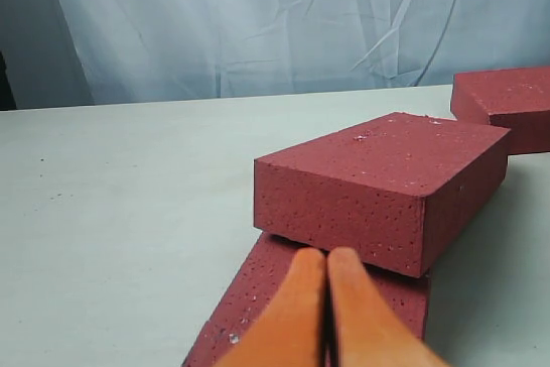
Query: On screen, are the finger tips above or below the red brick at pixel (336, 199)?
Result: below
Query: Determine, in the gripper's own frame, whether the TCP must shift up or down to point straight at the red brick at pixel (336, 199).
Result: down
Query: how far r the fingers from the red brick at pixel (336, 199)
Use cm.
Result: 18.3
